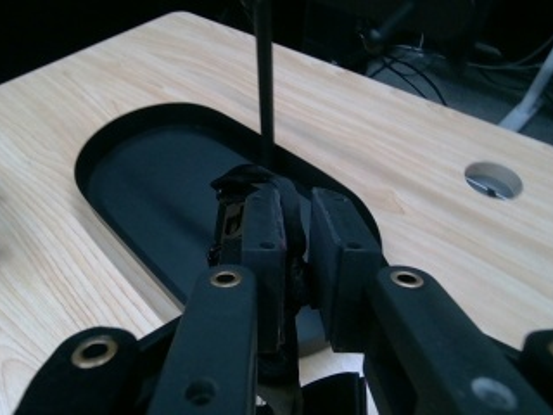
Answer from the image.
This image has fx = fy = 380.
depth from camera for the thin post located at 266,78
Approx. 10.6 inches

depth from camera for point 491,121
Approx. 58.5 inches

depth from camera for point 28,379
Approx. 9.2 inches

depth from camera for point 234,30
Approx. 22.4 inches

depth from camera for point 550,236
Approx. 12.1 inches

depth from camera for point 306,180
Approx. 13.0 inches

